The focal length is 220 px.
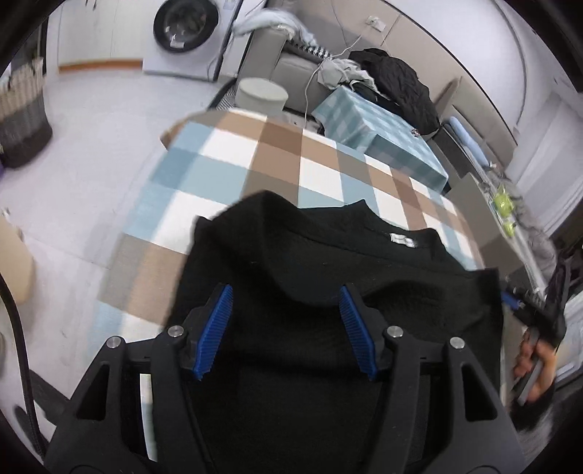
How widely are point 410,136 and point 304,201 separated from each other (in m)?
1.28

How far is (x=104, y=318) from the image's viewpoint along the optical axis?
136 mm

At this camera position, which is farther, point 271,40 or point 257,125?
point 271,40

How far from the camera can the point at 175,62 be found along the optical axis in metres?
1.27

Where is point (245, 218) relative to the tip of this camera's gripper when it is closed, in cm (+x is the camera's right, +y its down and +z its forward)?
(-3.2, -4.3, 4.3)

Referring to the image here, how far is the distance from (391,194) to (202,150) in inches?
13.60

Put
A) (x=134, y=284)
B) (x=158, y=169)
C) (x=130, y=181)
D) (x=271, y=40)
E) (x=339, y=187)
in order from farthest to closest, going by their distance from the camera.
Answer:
(x=271, y=40) → (x=130, y=181) → (x=339, y=187) → (x=158, y=169) → (x=134, y=284)

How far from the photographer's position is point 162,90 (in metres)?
1.23

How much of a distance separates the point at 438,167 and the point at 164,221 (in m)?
1.40

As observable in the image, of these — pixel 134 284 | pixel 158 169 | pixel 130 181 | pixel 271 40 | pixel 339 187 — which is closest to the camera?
pixel 134 284

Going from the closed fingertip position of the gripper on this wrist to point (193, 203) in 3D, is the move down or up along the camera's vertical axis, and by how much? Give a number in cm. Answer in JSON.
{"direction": "up", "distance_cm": 6.4}

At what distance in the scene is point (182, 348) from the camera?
65 millimetres

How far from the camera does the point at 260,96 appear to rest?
1.12m

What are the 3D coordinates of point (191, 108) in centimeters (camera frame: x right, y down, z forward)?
(-60.8, -77.2, 120.5)

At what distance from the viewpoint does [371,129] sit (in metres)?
0.90

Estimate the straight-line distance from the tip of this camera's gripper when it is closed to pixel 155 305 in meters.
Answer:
0.12

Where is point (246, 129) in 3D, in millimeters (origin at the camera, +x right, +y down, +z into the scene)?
(-67, -167, 348)

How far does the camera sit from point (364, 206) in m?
0.31

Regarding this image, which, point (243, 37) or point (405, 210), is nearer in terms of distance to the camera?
point (405, 210)

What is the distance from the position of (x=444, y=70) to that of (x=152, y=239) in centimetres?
294.4

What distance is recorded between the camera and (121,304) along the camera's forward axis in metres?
0.15

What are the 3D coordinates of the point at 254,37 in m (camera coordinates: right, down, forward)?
(-0.203, -1.207, 1.027)

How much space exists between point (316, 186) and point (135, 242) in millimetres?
254

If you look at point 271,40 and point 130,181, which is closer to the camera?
point 130,181

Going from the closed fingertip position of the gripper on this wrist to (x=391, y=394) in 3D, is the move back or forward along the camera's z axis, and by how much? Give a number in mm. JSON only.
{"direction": "back", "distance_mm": 87}

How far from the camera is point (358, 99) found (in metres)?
1.17

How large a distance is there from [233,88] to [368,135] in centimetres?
115.1
